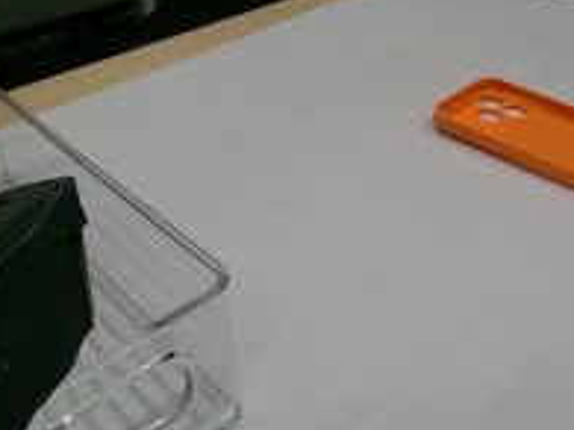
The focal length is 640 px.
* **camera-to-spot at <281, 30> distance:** 23.0 inches
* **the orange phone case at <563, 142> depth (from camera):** 15.9 inches
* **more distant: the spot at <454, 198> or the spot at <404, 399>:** the spot at <454, 198>
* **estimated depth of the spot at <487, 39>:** 21.7 inches
